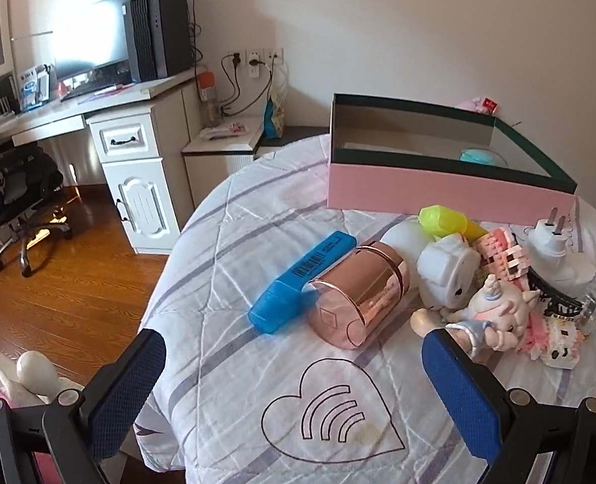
Question: Next: the white toy at pixel <447, 268> or the white desk at pixel <98, 113>, which is closer to the camera?
Answer: white toy

Question: Depth to the doll at pixel <495, 314>, please. Report lengths in meters.
Answer: 0.145

Question: The round table at pixel <279, 479> and the rose-gold cylinder at pixel <362, 296>: distance, in meters?
Answer: 0.101

Question: Which one's further back, the rose-gold cylinder at pixel <362, 296> or the round table at pixel <279, 479>?
Answer: rose-gold cylinder

Question: the depth at the pink box at pixel <444, 196>, in meters?
Answer: 0.266

Question: Can you tell how far point <152, 258> is from the camera, in meters?
Answer: 1.304

